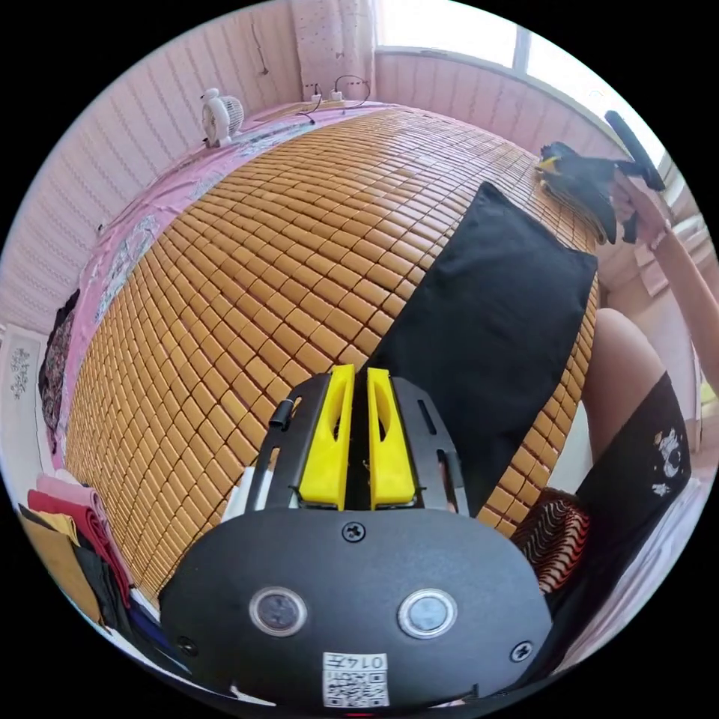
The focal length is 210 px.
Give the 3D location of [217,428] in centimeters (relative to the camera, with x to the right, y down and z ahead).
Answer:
(-15.6, 6.7, 18.8)

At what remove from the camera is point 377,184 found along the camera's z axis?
10.52 inches

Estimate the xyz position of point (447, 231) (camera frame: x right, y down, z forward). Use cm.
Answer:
(11.0, -17.8, 23.3)

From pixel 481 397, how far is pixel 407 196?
300 mm

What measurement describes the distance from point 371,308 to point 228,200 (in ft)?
1.290

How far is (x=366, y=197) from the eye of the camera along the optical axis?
258 mm

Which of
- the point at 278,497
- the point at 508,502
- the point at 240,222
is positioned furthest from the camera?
the point at 240,222

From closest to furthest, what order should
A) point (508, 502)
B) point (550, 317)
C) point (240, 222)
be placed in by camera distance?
point (508, 502) → point (550, 317) → point (240, 222)

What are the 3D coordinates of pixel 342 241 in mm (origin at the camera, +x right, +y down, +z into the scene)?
(-27, -155, 236)

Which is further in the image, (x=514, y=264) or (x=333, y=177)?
(x=333, y=177)

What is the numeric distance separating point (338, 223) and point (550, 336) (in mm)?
306

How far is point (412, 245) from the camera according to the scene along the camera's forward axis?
0.747 ft

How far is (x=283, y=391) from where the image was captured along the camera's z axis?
7.67 inches

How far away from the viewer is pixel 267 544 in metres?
0.039

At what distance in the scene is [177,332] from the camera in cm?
22.1

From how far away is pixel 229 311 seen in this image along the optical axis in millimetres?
224

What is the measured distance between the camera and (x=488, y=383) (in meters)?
0.184

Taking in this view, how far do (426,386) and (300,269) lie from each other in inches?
7.57

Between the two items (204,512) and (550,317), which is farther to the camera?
(550,317)

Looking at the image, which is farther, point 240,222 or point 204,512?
point 240,222

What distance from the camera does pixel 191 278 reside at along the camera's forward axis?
24.2 cm

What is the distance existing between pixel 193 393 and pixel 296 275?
186 mm

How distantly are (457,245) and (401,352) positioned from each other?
164 mm
